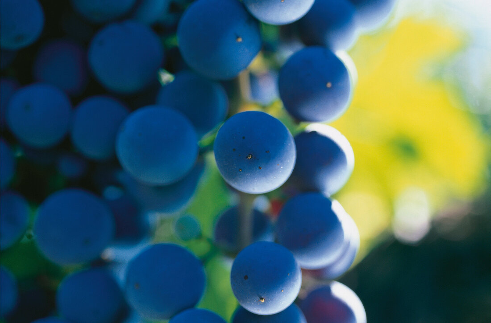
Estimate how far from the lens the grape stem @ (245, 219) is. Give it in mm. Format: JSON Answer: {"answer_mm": 115}
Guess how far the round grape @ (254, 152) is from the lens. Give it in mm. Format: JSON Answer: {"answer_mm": 97}
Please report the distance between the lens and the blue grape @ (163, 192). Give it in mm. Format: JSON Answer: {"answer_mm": 113}
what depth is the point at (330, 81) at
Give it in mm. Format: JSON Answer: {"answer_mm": 110}
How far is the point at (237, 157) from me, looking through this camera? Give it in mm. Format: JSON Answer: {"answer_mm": 98}
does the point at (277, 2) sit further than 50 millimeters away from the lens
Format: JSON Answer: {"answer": true}
